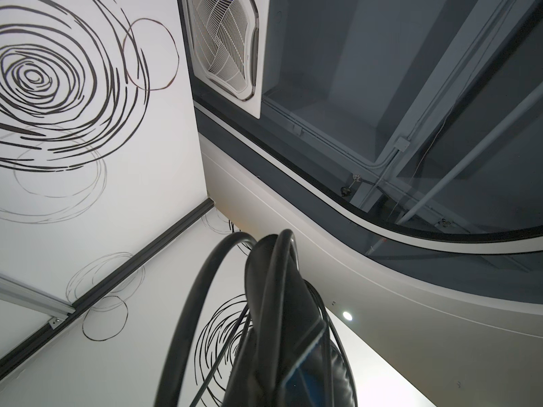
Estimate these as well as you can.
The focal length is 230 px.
**The spot at pixel (44, 255): how much farther than the spot at pixel (37, 17)?**
188mm.

**What distance separates the headband seen at (275, 299) from the camera?**
80mm.

**Check whether the distance from the camera to the spot at pixel (500, 290) exceeds 4000mm. (Y/N)**
N.

